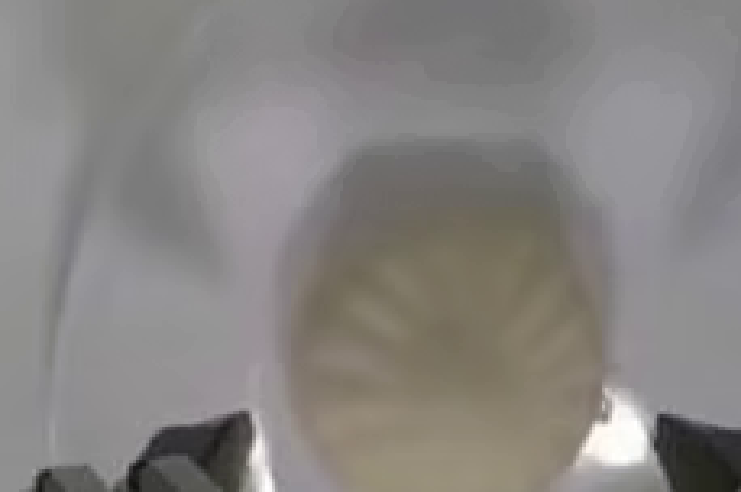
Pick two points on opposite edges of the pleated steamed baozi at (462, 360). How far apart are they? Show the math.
Physical span ~ 8.1 cm
Opposite edges: (289, 360), (603, 360)
Span in the image = 603 - 289 = 314 px
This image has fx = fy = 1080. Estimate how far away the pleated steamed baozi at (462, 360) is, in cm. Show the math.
Distance = focal length * physical span / span in the image = 1080 * 8.1 / 314 = 27.9 cm
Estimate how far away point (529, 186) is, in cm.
27.8
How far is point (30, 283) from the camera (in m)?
0.28
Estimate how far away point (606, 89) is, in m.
0.28
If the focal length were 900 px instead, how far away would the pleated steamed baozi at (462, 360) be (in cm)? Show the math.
Distance = focal length * physical span / span in the image = 900 * 8.1 / 314 = 23.2 cm
